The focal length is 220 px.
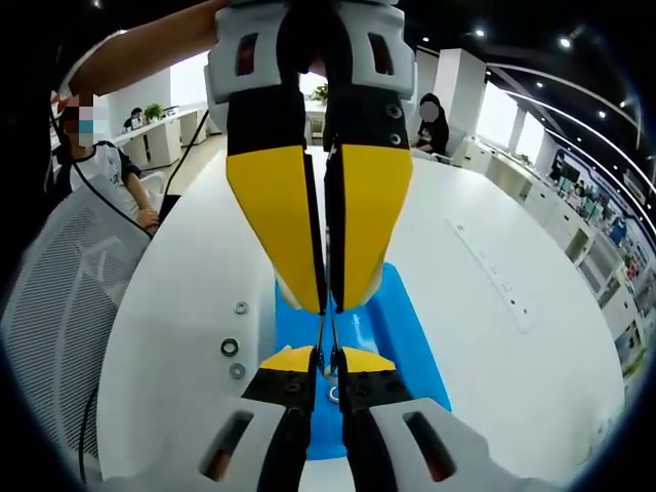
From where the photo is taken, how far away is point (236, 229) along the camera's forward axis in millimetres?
320

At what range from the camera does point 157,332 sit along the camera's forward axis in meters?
0.17

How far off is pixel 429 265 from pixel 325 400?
241 millimetres

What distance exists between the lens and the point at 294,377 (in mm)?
75

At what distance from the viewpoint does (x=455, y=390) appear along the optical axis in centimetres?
16.5

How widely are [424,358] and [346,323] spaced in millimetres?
93

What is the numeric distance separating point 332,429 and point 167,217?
422 mm

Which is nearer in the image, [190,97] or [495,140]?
[190,97]

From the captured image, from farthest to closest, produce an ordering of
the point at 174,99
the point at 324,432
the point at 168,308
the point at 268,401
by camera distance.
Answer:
the point at 174,99
the point at 168,308
the point at 324,432
the point at 268,401

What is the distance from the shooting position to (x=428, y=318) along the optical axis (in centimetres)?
23.6

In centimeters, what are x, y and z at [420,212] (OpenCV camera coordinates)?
(19.0, -7.9, 42.3)

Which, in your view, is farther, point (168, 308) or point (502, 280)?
point (502, 280)

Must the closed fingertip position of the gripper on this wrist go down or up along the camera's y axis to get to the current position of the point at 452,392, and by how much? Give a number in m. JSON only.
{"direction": "down", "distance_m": 0.087}

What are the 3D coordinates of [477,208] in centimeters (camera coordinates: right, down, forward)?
(41.3, -11.8, 50.1)

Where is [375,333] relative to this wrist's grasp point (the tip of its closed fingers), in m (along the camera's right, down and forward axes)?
(0.044, 0.026, 0.088)

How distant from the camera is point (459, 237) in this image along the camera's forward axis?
1.235 feet

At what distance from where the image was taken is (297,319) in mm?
215

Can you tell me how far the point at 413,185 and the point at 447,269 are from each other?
31.4 centimetres

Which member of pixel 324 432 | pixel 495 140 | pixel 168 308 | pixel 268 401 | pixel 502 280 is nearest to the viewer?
pixel 268 401

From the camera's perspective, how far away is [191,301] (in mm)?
212

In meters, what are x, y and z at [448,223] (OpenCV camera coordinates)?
(0.250, -0.056, 0.408)

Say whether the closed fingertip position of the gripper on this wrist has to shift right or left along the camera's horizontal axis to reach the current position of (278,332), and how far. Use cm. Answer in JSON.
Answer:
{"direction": "left", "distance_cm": 4.9}

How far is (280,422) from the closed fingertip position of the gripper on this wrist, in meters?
0.08

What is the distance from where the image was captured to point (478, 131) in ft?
10.56

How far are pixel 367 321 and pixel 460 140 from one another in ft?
7.65

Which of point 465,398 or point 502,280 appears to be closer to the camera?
point 465,398

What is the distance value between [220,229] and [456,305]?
0.37 meters
